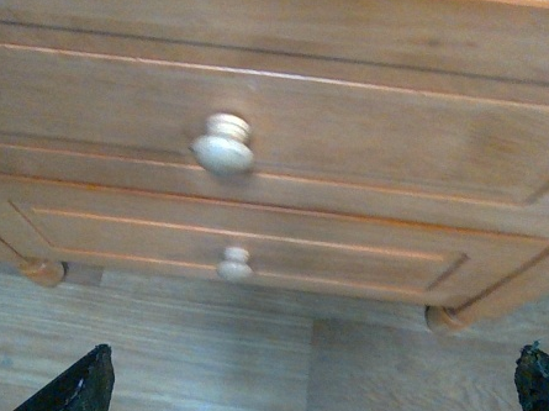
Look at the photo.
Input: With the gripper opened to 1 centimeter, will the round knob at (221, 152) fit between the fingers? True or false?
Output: False
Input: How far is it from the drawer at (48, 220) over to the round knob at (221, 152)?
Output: 7.4 inches
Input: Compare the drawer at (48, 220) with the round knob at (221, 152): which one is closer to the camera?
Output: The round knob
